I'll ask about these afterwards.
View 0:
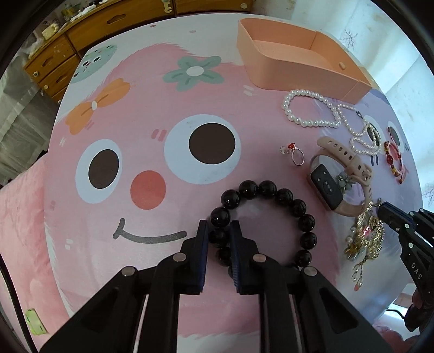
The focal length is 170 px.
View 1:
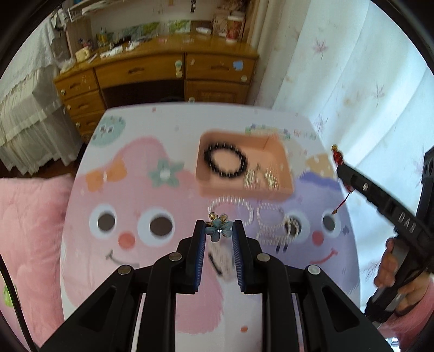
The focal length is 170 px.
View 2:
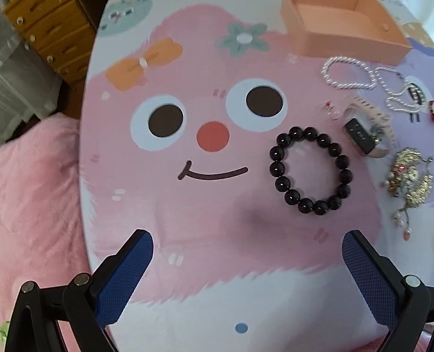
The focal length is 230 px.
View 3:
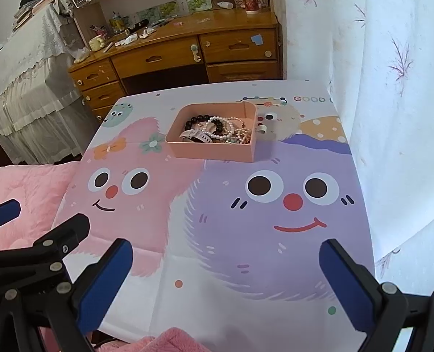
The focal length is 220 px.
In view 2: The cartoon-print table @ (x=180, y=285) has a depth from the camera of 0.206m.
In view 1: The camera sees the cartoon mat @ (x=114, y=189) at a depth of 0.293m.
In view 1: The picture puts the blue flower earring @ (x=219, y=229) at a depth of 0.128m.
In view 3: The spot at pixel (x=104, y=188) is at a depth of 0.458m.
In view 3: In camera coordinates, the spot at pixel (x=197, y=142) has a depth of 0.446m.
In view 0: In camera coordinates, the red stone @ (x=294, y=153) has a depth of 0.145m.
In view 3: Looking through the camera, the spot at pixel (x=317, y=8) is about 0.408m away.
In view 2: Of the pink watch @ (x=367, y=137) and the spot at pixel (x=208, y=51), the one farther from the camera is the spot at pixel (x=208, y=51).
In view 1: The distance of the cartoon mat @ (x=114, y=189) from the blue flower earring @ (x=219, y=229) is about 0.267m.
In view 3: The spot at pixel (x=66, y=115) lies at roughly 1.176m from the camera.
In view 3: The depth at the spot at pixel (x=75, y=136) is 1.300m.
